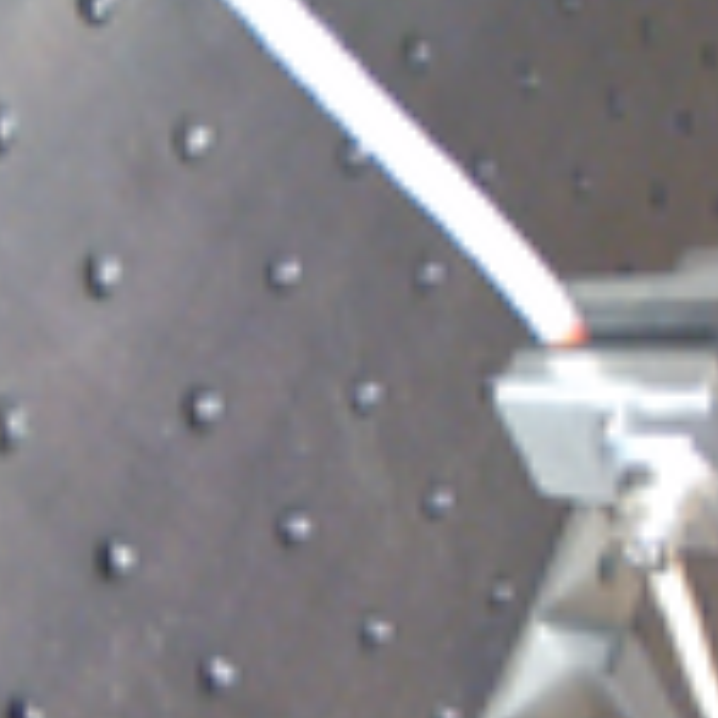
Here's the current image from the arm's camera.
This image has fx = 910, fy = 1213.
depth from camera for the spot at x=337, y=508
Approx. 6.7 inches.
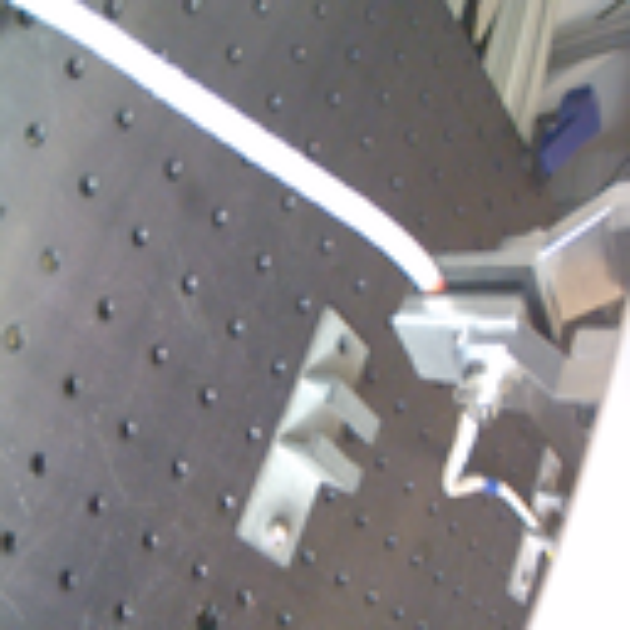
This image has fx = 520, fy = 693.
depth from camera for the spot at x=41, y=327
Approx. 6.7 inches.
